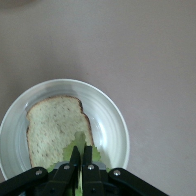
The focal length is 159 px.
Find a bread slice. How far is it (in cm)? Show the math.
Pixel: (57, 128)
Edge pixels: (27, 140), (90, 125)
Apparent size = √((90 − 27)² + (140 − 125)²) = 65 px
Actual size ≈ 10.1 cm
Distance from the camera = focal length × actual size / apparent size = 159 × 10.1 / 65 = 24.7 cm
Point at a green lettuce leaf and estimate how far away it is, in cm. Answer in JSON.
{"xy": [81, 149], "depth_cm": 14.8}
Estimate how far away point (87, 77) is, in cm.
27.1
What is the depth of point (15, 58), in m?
0.275
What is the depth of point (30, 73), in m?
0.272
